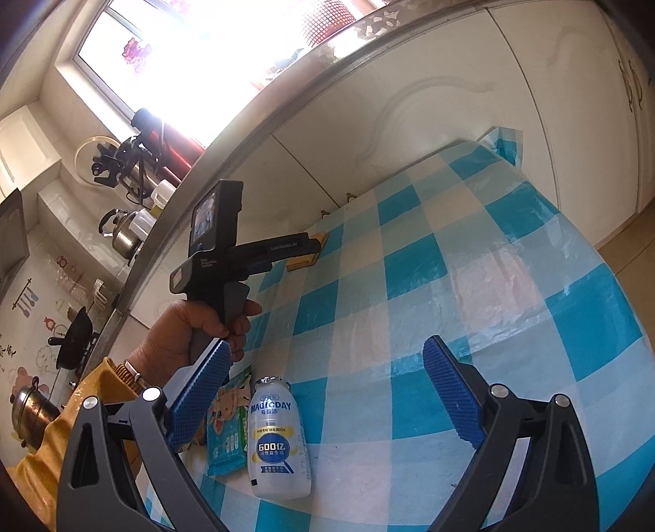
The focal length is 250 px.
In the actual world, the surface at (x=419, y=283) is how far from the surface at (x=516, y=234)? approx. 9.0 cm
In the actual world, the surface at (x=503, y=358) is how far from the surface at (x=358, y=314)? approx. 13.0 cm
In the actual world, the surface at (x=167, y=143) is how far from the surface at (x=493, y=278)? approx. 93.4 cm
Which one's nearer, the surface at (x=493, y=278) or the surface at (x=448, y=280)? the surface at (x=493, y=278)
Can you tell me whether the surface at (x=358, y=314) or the surface at (x=503, y=358) is closer to the camera? the surface at (x=503, y=358)
